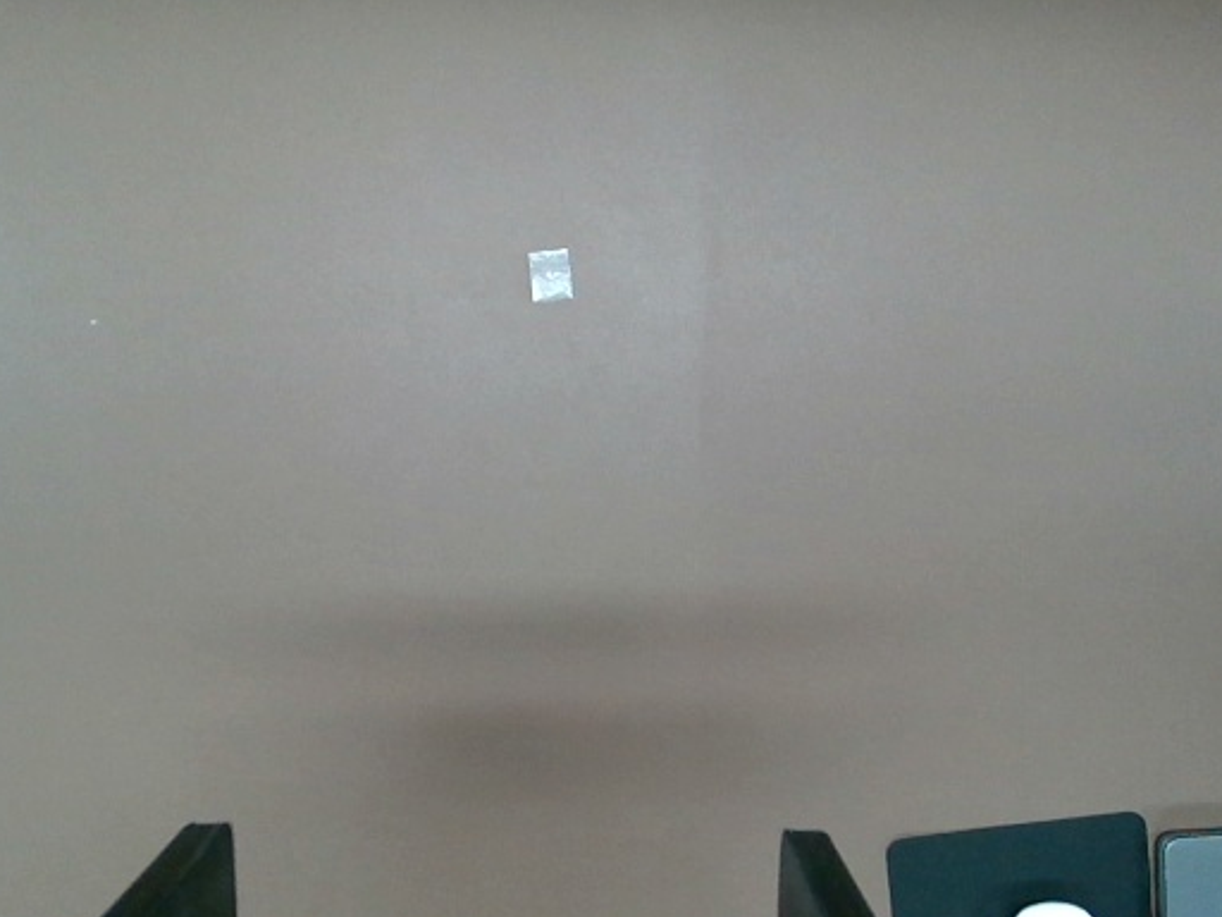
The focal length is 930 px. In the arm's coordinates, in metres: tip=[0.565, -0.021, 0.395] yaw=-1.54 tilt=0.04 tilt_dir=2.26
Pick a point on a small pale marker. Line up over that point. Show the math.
Small pale marker: pixel (547, 263)
Going straight down, the gripper lands at: (573, 527)
Offset right in the image: about -0.013 m
Offset up in the image: about 0.157 m
Image right, in the arm's axes = (cos(yaw), sin(yaw)) = (cos(-1.54), sin(-1.54)) = (0.031, -1.000)
Image up, in the arm's axes = (-sin(yaw), cos(yaw)) = (1.000, 0.031)
Move = offset right * image right + offset up * image up = -0.013 * (0.031, -1.000) + 0.157 * (1.000, 0.031) = (0.157, 0.018) m
Target = tip + move = (0.565, -0.021) + (0.157, 0.018) = (0.722, -0.003) m
Length of the move = sqrt(0.157^2 + 0.018^2) = 0.158 m
Lined up before moving (within 0.02 m)? 0.158 >= 0.02, so no
